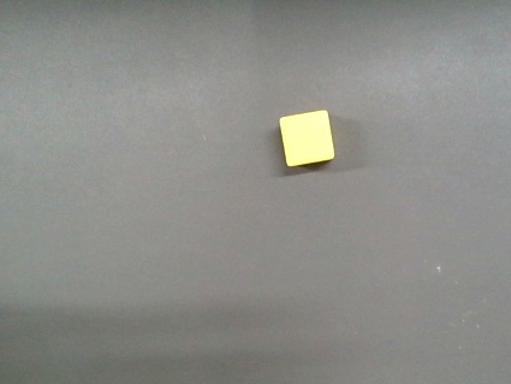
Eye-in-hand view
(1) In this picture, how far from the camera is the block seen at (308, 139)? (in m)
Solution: 0.469 metres
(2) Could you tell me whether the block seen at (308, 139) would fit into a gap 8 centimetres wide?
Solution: yes
